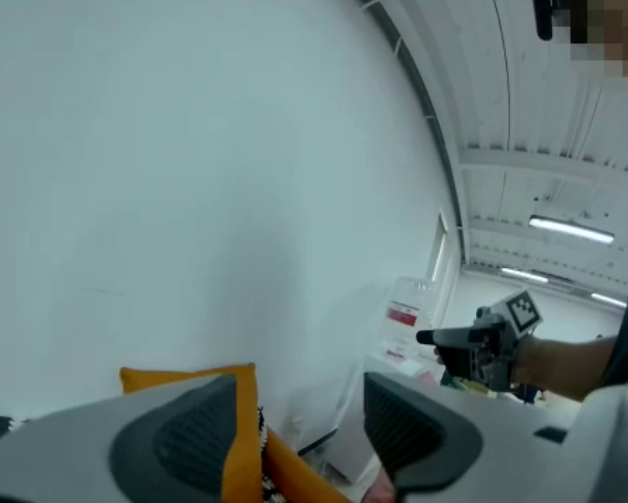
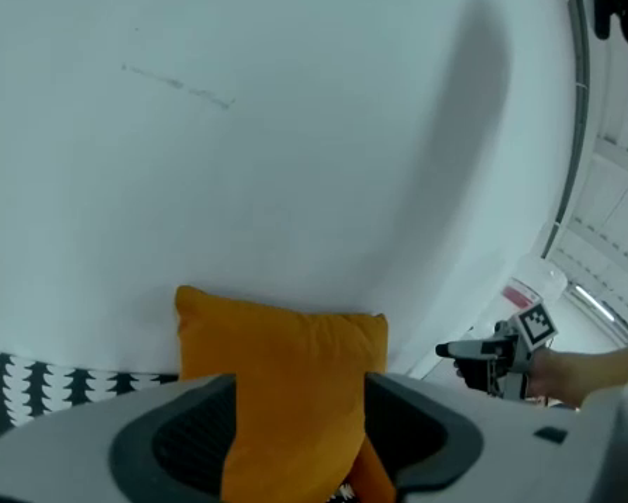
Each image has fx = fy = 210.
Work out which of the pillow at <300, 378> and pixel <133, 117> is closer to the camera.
pixel <133, 117>
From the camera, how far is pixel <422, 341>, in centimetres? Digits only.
84
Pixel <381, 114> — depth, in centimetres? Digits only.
23
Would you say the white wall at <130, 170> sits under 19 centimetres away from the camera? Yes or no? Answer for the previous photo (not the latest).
no
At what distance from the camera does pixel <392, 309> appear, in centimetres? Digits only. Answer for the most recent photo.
49
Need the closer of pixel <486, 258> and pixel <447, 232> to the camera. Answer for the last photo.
pixel <447, 232>
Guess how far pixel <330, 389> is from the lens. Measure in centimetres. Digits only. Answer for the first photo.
108
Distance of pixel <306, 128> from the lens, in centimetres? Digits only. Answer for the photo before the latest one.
68
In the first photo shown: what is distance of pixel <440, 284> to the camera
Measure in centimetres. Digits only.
352
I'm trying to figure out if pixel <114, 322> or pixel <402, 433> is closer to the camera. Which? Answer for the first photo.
pixel <402, 433>
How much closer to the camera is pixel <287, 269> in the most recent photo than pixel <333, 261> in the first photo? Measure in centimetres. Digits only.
62
